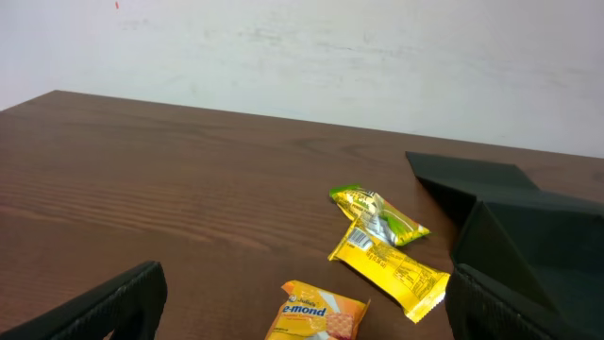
Which one is farther, camera-wise: the surface at <336, 82> or the surface at <344, 224>? -> The surface at <336, 82>.
Please identify which of the surface at <412, 318> and the surface at <338, 100> is nearest the camera. -> The surface at <412, 318>.
camera to the surface at <496, 85> distance pls
Use m. -> 0.573 m.
Taking depth into account, what's the distance between the surface at <349, 81> and the surface at <496, 85>, in m? -> 0.276 m.
Report the depth value at the surface at <347, 326>. Use m. -> 0.232 m.
Can you measure the surface at <347, 326> to the surface at <336, 82>, in m? -> 0.468 m.
Along the viewing direction, how far away is the surface at <349, 81>, in m? -> 0.595 m.
